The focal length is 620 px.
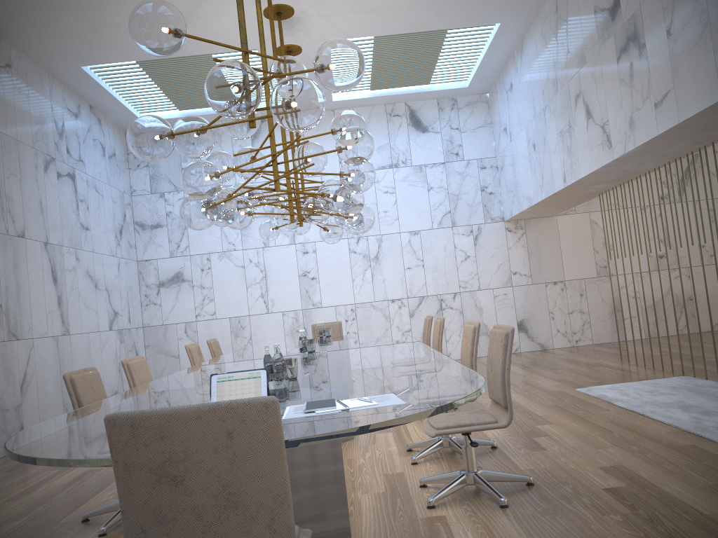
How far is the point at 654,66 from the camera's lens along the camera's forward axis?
5783 mm

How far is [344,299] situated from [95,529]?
26.3 feet

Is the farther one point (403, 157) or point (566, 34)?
point (403, 157)

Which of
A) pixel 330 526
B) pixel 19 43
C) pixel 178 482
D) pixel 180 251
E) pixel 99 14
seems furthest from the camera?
pixel 180 251

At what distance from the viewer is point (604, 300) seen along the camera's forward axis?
11.8 metres

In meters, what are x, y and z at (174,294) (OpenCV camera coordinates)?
(-3.47, 0.48, 11.71)

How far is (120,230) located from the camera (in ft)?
36.2

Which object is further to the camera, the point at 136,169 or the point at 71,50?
the point at 136,169

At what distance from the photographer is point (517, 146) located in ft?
34.2

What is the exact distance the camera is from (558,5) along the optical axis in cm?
796

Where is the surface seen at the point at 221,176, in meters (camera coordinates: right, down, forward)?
(-0.97, -0.65, 4.36)

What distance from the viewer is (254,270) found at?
11.7 meters

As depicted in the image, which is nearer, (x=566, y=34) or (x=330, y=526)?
(x=330, y=526)

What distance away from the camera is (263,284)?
1173 centimetres

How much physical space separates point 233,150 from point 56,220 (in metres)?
4.04

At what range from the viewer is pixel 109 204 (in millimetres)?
10642

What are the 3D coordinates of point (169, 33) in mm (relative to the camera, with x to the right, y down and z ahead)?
(-939, -1168, 3079)

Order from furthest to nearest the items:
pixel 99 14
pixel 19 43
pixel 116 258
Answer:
1. pixel 116 258
2. pixel 19 43
3. pixel 99 14

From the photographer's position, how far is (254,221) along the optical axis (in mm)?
11802

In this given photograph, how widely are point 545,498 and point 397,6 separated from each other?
256 inches

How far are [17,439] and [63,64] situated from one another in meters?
7.60

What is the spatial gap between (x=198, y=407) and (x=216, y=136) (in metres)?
10.8

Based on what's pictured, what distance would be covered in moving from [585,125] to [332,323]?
4.87 meters
